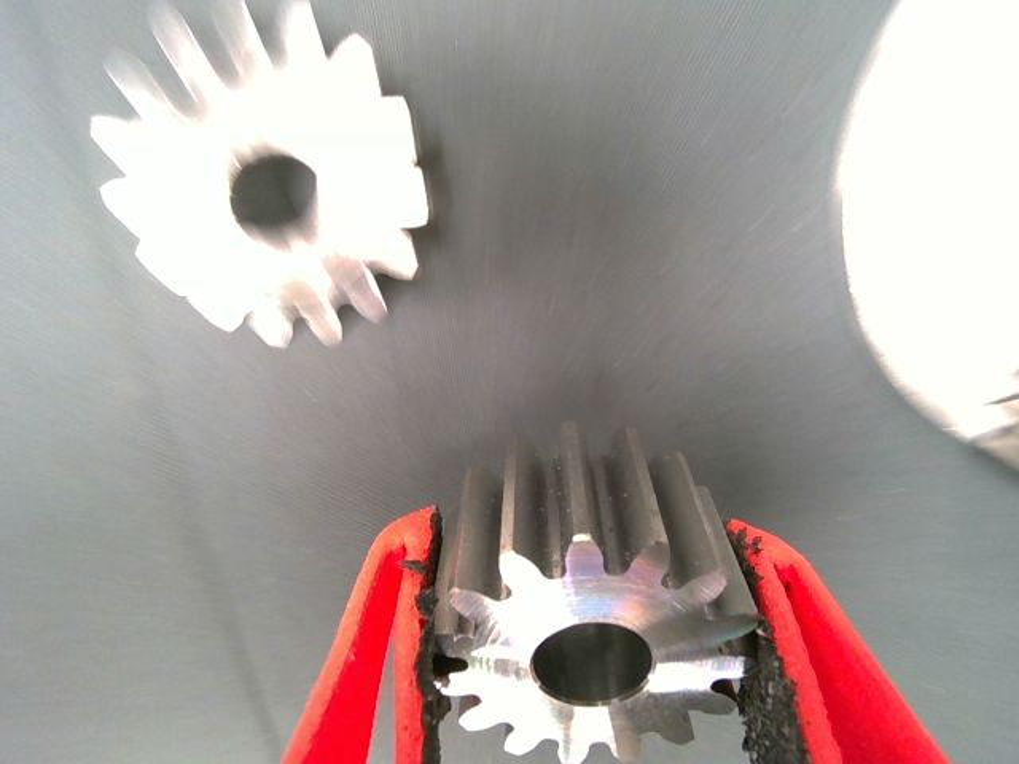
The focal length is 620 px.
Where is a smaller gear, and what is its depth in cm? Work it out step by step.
Pixel: (266, 198)
Edges: (106, 200), (414, 146)
Apparent span = √((414 − 106)² + (200 − 146)²) = 313 px
Physical span ≈ 5.7 cm
Depth = focal length × physical span / apparent span = 620 × 5.7 / 313 = 11.3 cm
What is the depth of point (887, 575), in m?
0.16
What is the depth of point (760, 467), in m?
0.15
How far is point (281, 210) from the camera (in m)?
0.11
